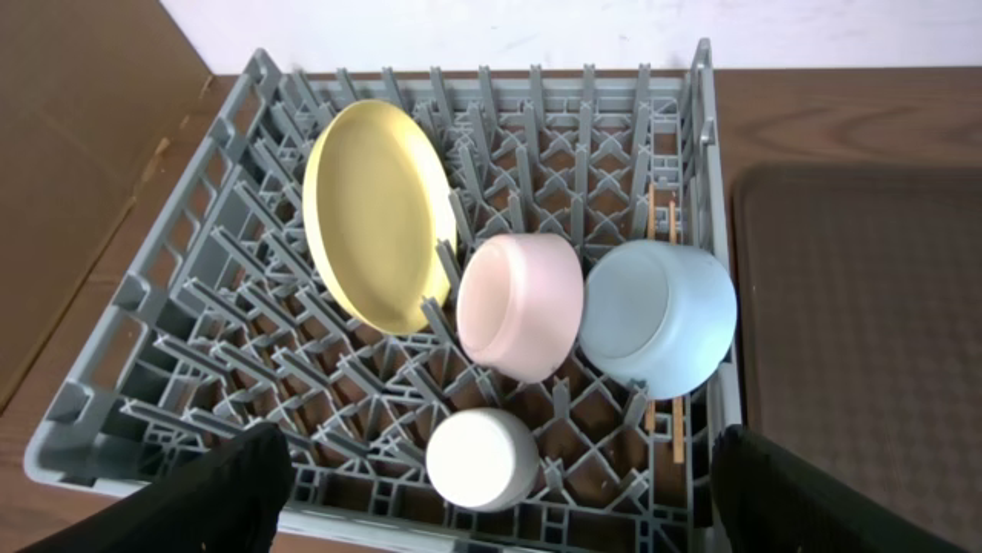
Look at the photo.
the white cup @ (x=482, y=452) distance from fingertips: 22.3 cm
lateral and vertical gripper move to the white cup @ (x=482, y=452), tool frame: 0.7 cm to the left / 15.9 cm down
